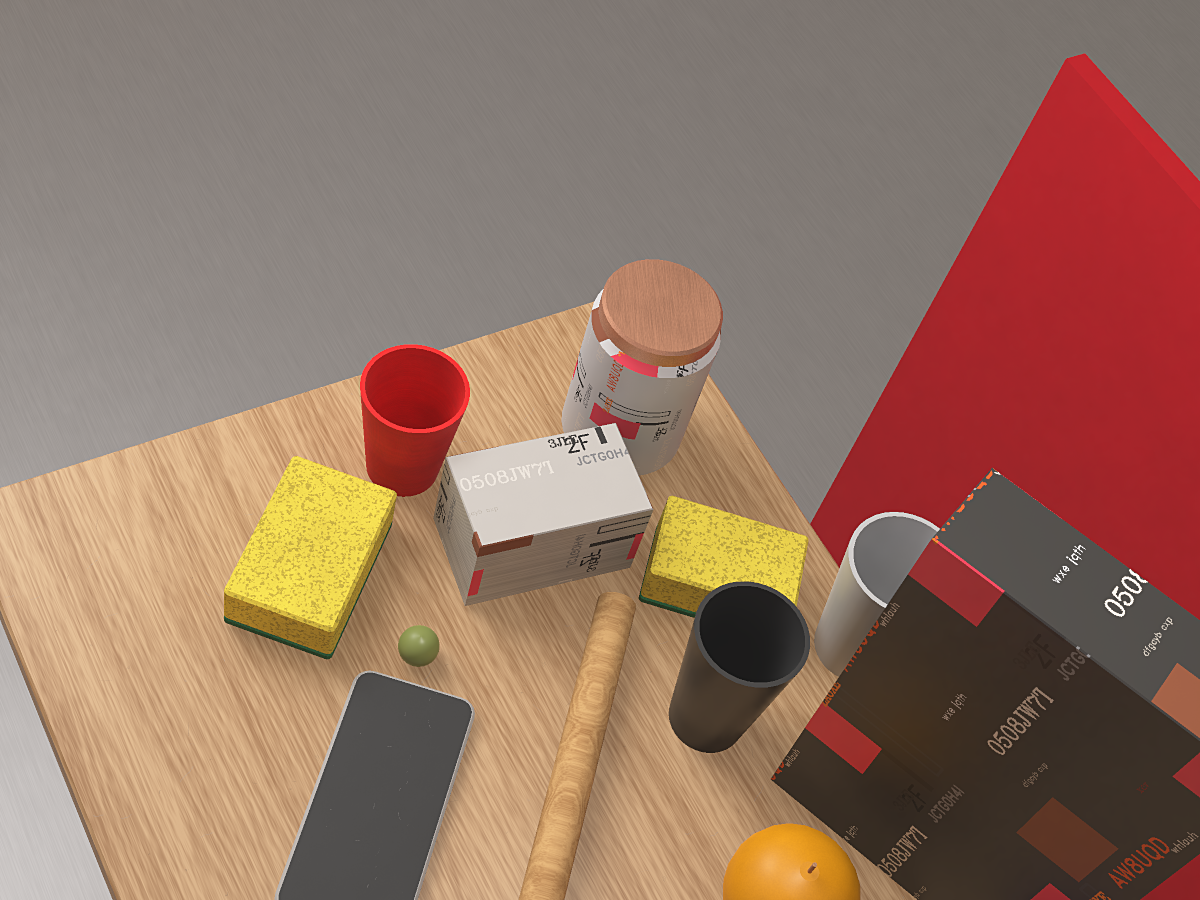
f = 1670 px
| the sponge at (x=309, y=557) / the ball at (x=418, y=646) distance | 8.5 centimeters. |
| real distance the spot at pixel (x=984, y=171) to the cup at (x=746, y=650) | 186.7 centimeters. |
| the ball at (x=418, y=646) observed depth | 100.0 centimeters. |
